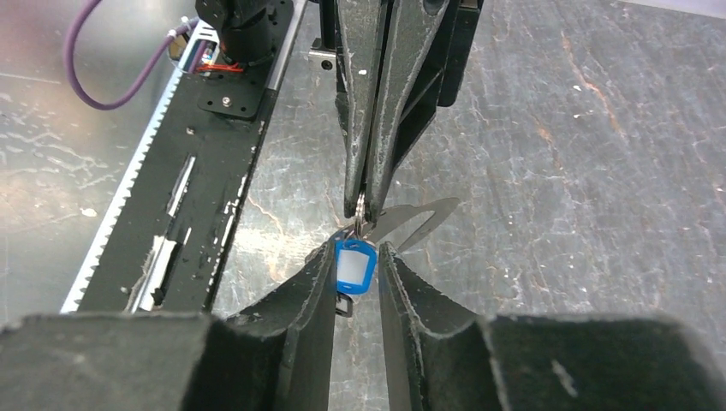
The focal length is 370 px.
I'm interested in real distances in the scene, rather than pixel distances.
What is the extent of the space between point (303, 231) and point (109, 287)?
192 mm

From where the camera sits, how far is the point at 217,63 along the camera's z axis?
450 mm

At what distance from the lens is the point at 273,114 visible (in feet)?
1.451

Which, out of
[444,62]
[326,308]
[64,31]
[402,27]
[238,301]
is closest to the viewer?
[326,308]

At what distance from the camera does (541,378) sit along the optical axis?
31 millimetres

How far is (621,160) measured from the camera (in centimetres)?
45.1

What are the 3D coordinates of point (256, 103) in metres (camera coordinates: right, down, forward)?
(-0.124, -0.122, 0.435)

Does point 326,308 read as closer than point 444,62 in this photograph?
Yes

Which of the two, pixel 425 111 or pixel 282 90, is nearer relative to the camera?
pixel 425 111

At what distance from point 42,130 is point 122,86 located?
0.097m

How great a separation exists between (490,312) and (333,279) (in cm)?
30.0

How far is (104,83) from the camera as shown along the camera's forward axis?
44.1 cm

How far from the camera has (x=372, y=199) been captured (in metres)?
0.139

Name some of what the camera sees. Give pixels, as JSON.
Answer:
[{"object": "flat grey keyring", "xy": [413, 219]}]

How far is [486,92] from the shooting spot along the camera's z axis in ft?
1.565

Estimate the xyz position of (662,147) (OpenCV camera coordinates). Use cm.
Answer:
(38.0, -7.5, 46.3)

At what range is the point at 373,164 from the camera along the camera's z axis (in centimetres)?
13.8

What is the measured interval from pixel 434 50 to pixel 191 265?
315 millimetres
